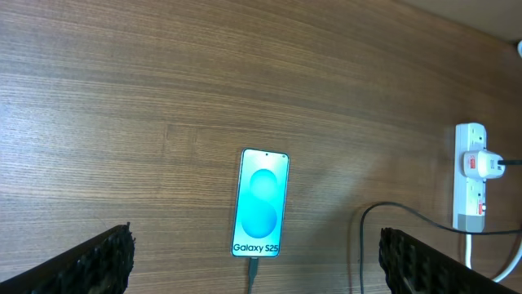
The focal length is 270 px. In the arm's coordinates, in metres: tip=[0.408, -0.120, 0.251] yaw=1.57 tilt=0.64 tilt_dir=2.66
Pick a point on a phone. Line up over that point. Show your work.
Phone: pixel (265, 164)
Where the gripper would land: (193, 191)
Offset right in the picture ~ 0.097 m
Offset up in the picture ~ 0.037 m
Picture right, in the arm's axes = (cos(yaw), sin(yaw)) = (cos(1.57), sin(1.57)) = (0.001, 1.000)
Picture up, in the arm's axes = (-sin(yaw), cos(yaw)) = (-1.000, 0.001)
Move = offset right * picture right + offset up * picture up = 0.097 * (0.001, 1.000) + 0.037 * (-1.000, 0.001) = (-0.037, 0.097) m
Goal = tip + move = (0.408, -0.120) + (-0.037, 0.097) = (0.371, -0.023) m
Distance to move = sqrt((-0.037)**2 + 0.097**2) = 0.104 m
Lined up before moving (within 0.02 m)? 0.104 >= 0.02, so no
